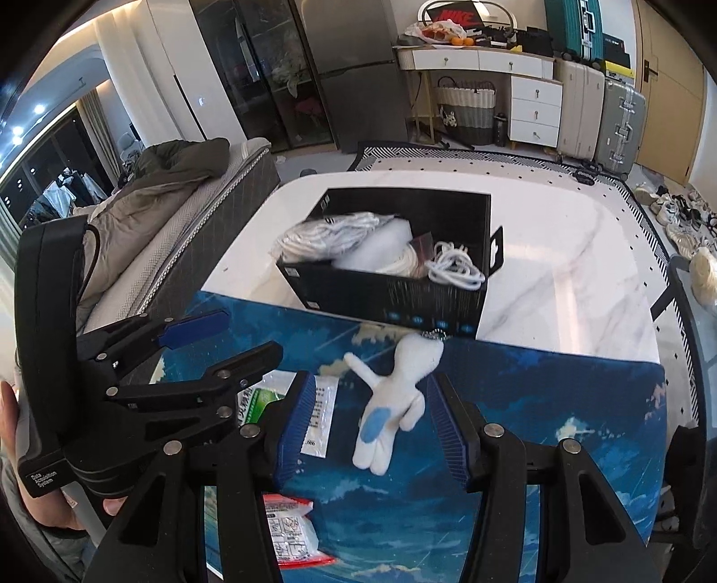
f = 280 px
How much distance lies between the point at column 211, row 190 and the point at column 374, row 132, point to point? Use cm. Around 124.5 centimetres, point to point.
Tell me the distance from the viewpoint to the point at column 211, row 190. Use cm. Around 81.8 centimetres.
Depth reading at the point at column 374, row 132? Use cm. I'd say 158.6 centimetres.
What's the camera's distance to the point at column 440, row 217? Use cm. The depth is 26.4 centimetres.
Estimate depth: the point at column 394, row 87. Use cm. 126.9 centimetres, roughly.
